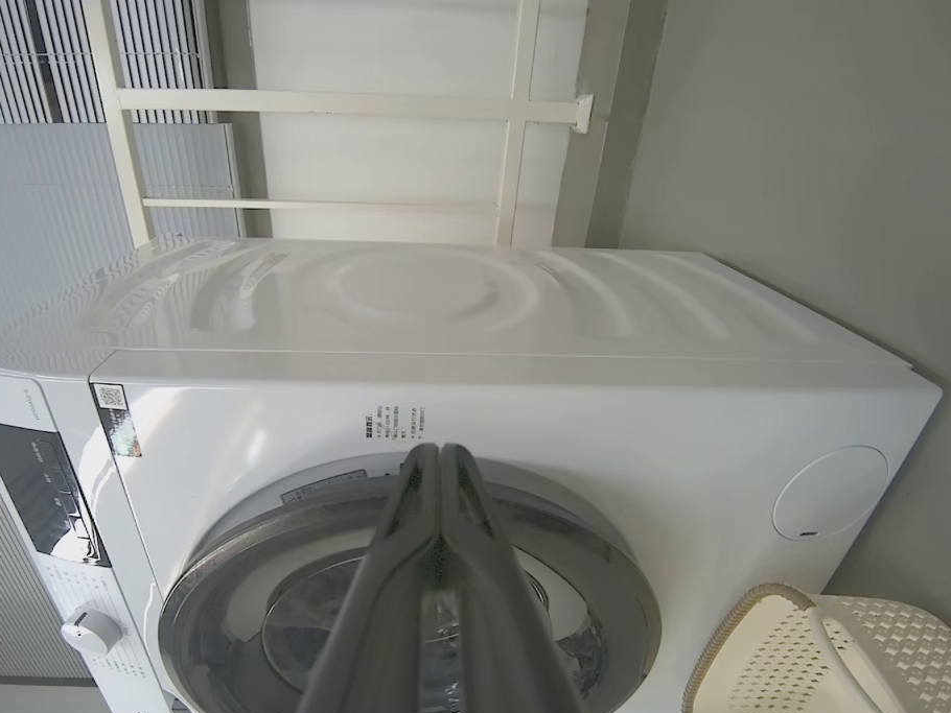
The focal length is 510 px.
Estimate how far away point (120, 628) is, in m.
0.431
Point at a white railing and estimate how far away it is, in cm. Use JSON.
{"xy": [515, 111], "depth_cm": 97.1}
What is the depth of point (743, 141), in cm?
67.7
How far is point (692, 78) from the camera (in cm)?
79.3
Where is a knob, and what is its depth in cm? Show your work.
Location: (88, 630)
Endpoints: (71, 615), (110, 648)
Apparent size = sqrt((110 - 71)^2 + (648 - 615)^2) = 51 px
Physical size ≈ 4.3 cm
Distance from the camera = focal length * physical size / apparent size = 510 * 4.3 / 51 = 43.0 cm
